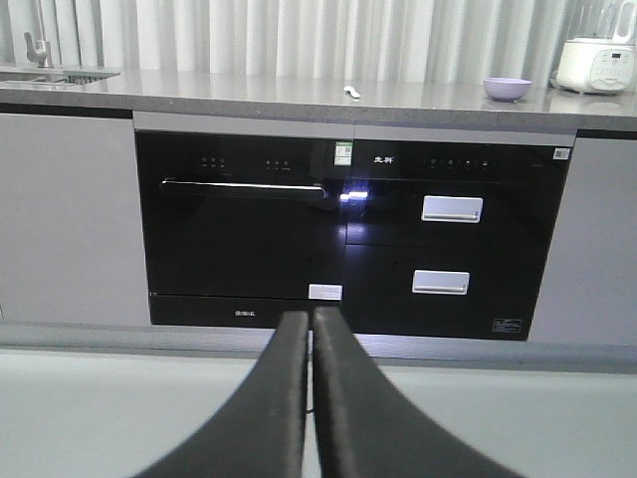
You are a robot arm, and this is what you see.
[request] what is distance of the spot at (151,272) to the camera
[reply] 1.46m
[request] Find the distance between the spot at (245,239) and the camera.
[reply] 1.42m
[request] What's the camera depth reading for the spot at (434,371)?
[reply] 1.56m
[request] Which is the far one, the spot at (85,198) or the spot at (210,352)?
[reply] the spot at (210,352)
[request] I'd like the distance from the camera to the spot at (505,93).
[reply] 1.40m
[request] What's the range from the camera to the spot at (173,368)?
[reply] 1.52m
